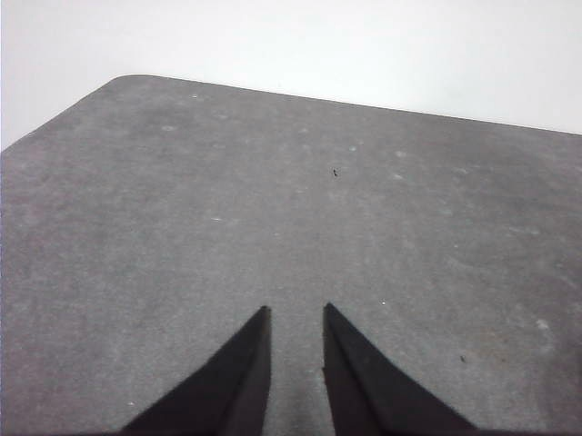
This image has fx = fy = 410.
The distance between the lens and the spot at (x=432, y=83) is 0.683m.
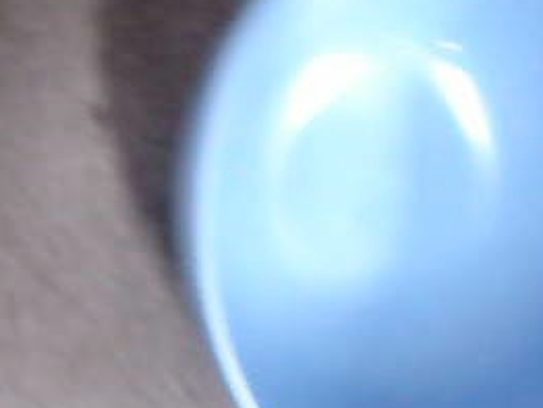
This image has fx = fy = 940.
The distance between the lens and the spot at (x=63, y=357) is 0.215m.
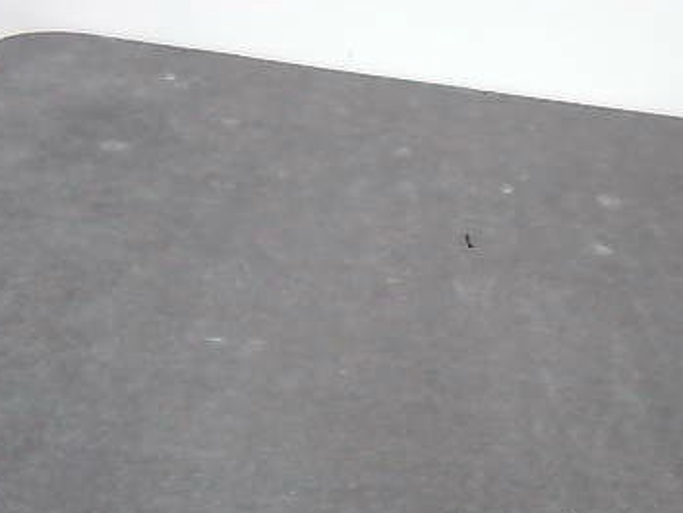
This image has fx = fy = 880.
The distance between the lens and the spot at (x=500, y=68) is 0.705m.
